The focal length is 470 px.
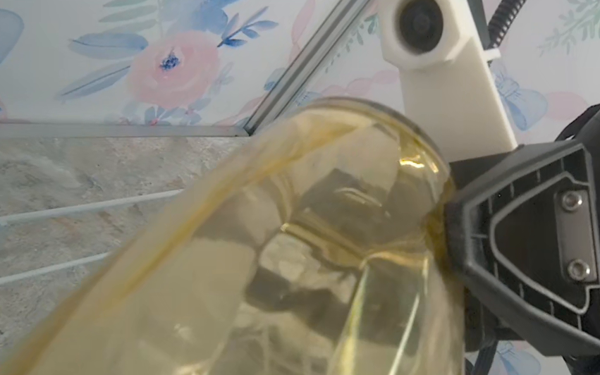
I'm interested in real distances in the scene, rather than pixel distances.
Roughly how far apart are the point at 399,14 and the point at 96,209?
1.417ft

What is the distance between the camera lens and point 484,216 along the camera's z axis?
109 mm

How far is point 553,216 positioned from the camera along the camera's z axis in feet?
0.45

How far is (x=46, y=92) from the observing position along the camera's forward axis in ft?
1.97

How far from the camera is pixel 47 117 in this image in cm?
62.7

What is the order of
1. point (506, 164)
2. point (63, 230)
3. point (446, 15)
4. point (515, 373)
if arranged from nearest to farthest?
1. point (506, 164)
2. point (446, 15)
3. point (63, 230)
4. point (515, 373)

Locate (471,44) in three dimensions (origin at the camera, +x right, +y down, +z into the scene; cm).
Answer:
(6.8, -5.4, 17.9)

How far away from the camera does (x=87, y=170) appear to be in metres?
0.59

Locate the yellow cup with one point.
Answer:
(235, 337)

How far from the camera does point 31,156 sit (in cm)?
55.4

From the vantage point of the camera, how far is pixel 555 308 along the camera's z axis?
0.405 ft

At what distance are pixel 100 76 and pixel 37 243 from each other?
0.714 ft

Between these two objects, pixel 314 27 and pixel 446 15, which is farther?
pixel 314 27

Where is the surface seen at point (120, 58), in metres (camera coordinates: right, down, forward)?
(-0.195, -0.141, 0.630)

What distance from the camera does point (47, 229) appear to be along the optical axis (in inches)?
19.81

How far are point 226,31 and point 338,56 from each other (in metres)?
0.23

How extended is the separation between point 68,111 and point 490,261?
2.025 ft

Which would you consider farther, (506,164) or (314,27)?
(314,27)
